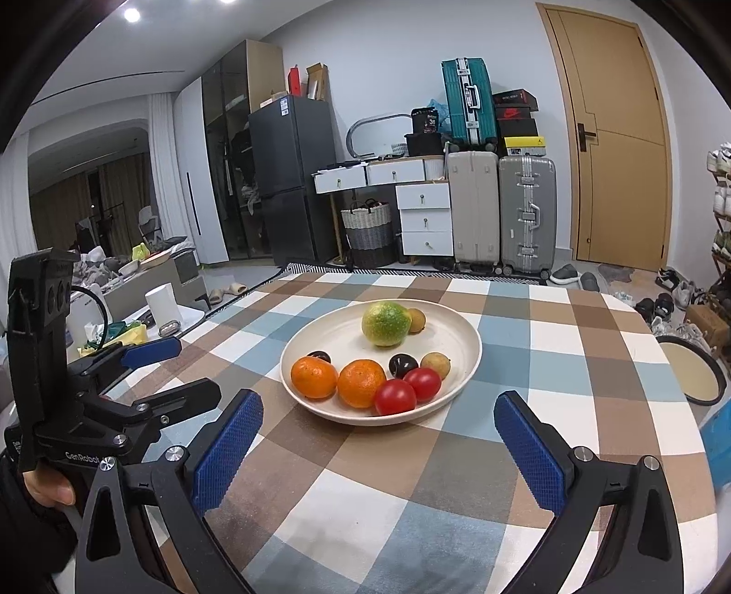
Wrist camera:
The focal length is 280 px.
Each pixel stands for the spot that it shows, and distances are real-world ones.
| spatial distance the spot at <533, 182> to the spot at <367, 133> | 136 cm |
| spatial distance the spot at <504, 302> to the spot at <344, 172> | 171 cm |
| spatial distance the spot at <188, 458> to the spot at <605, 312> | 45 cm |
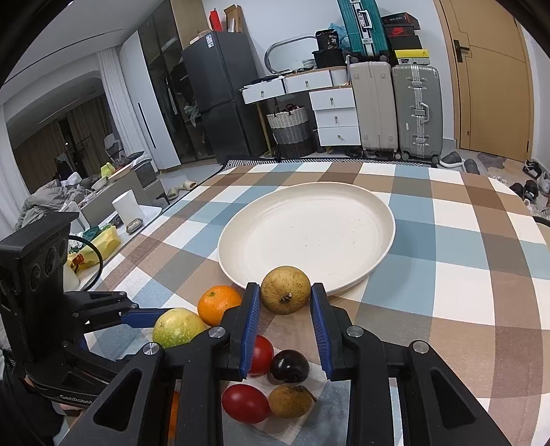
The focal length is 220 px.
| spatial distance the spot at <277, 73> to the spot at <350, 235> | 218 cm |
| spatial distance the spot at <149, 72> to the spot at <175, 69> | 58 cm |
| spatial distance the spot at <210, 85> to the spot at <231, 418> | 235 cm |
